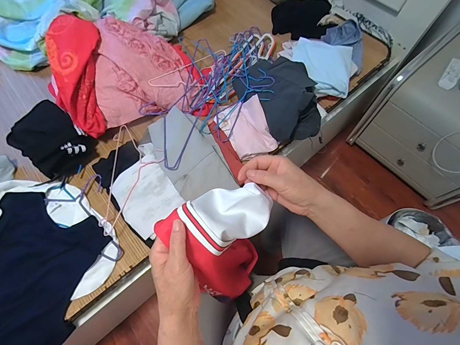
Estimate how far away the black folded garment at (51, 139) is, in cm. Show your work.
Endpoints: (22, 117), (79, 170)
Actual size: about 24.4 cm
Size in the image = sqrt((79 - 22)^2 + (170 - 117)^2) = 78 px
Focal length: about 250 px
Depth = focal length * actual size / size in the image = 250 * 24.4 / 78 = 78.2 cm
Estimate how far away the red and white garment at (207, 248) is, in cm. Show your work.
Endpoints: (191, 264), (270, 196)
Actual size: about 19.2 cm
Size in the image = sqrt((270 - 191)^2 + (264 - 196)^2) = 104 px
Depth = focal length * actual size / size in the image = 250 * 19.2 / 104 = 46.2 cm
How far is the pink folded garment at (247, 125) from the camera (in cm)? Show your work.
Endpoints: (235, 104), (257, 155)
Actual size: about 17.7 cm
Size in the image = sqrt((257 - 235)^2 + (155 - 104)^2) = 56 px
Depth = focal length * actual size / size in the image = 250 * 17.7 / 56 = 79.0 cm
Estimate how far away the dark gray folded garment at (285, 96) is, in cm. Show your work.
Endpoints: (256, 62), (315, 135)
Actual size: about 31.0 cm
Size in the image = sqrt((315 - 256)^2 + (135 - 62)^2) = 94 px
Depth = focal length * actual size / size in the image = 250 * 31.0 / 94 = 82.4 cm
